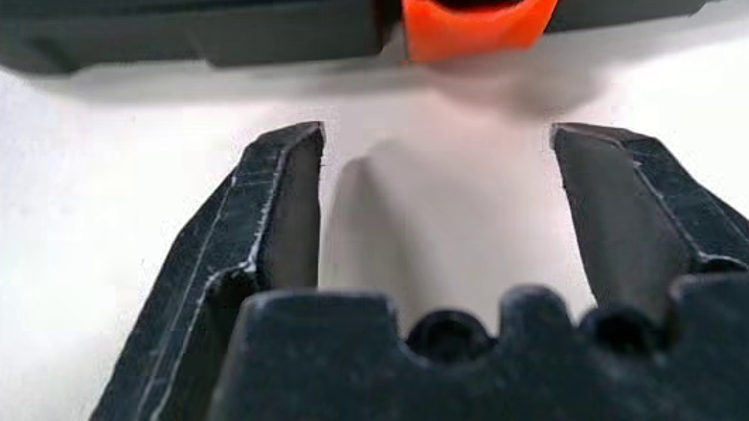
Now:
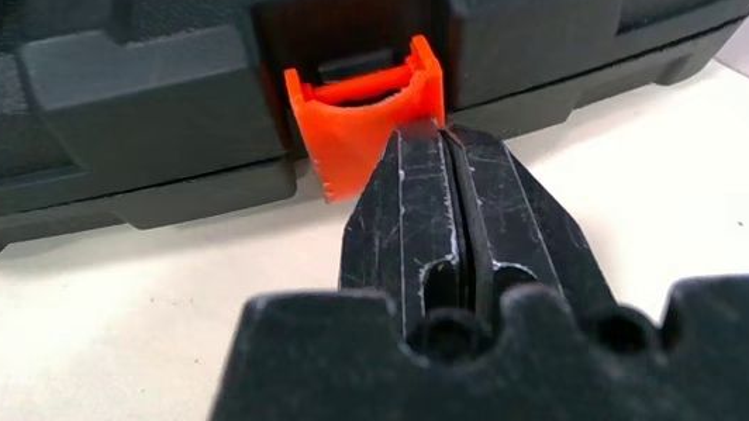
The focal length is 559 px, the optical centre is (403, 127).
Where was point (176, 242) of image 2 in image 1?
[248, 86]
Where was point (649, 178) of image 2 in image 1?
out of view
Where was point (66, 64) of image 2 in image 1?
out of view
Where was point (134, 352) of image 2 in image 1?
[194, 186]
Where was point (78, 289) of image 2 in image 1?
[145, 118]
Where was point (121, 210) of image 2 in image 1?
[198, 34]
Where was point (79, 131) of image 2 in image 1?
out of view
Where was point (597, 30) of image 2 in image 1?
out of view
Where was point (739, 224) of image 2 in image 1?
out of view
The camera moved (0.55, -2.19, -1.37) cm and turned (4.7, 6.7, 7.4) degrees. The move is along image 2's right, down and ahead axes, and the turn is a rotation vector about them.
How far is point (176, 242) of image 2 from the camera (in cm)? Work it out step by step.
Match in image 1: (248, 86)
Lens distortion: small
Without the rotation = (248, 86) rotated by (-4.7, -6.7, -7.4) degrees = (174, 157)
Shift in y = 157 - 242 = -85 px
Pixels from centre = 157 - 127 = 30 px
Depth = (focal length * move down - pixels from centre * move ahead) / shift = (559 * (-2.19) - 30 * (-1.37)) / (-85) = (-1224.21 - (-41.1)) / (-85) = -1183.11 / (-85) = 13.9 cm
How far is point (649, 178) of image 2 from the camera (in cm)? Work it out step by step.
Match in image 1: out of view, so can't triangulate
Depth ≈ 14.9 cm
